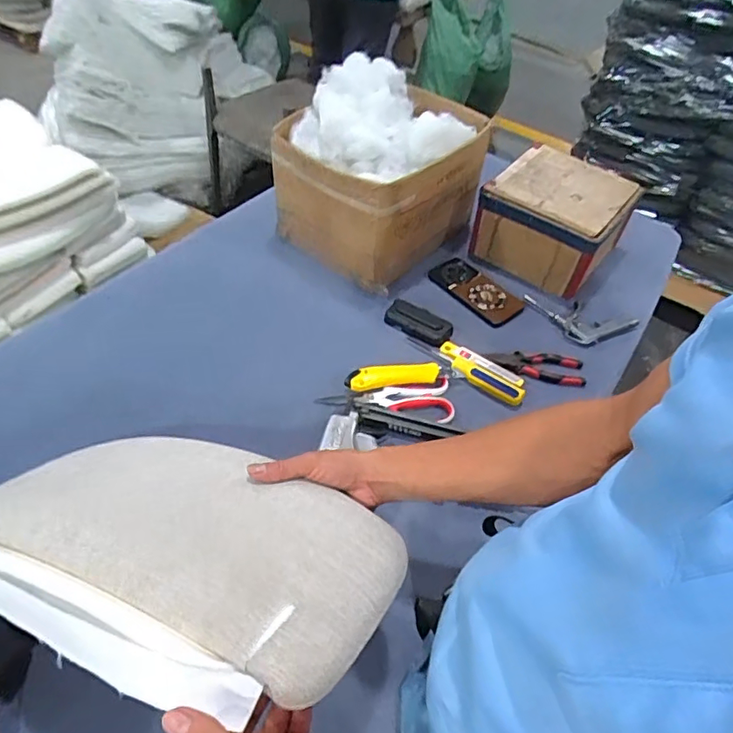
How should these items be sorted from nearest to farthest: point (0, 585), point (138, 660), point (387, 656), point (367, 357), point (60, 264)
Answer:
point (138, 660) → point (0, 585) → point (387, 656) → point (367, 357) → point (60, 264)

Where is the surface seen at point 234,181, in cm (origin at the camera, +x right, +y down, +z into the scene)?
(-57.6, -80.3, 240.6)

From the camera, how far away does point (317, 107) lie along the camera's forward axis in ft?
2.837

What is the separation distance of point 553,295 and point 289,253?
473 millimetres

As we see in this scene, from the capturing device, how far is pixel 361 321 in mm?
871

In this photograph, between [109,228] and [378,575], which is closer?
[378,575]

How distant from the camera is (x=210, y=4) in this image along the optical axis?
2248 mm

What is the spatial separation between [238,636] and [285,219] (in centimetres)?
75.8

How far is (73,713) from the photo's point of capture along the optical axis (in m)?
0.481

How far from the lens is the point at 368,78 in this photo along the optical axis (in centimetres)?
85.3

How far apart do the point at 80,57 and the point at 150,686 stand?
2.330 m

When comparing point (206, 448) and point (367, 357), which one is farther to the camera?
point (367, 357)

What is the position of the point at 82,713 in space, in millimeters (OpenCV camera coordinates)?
(-266, 326, 482)

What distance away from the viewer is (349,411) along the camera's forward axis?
0.710 metres

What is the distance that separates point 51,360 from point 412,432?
1.822 feet

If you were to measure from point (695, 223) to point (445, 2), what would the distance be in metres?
1.200

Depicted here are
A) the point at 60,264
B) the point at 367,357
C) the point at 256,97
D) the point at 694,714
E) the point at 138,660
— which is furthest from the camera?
the point at 256,97

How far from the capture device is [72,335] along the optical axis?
84.3 cm

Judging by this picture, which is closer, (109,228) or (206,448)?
(206,448)

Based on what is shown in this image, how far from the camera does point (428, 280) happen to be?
0.943m

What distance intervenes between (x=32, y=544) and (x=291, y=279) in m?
0.603

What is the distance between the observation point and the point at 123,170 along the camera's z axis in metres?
2.105

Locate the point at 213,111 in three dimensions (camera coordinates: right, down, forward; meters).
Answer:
(-0.557, -0.926, 2.030)
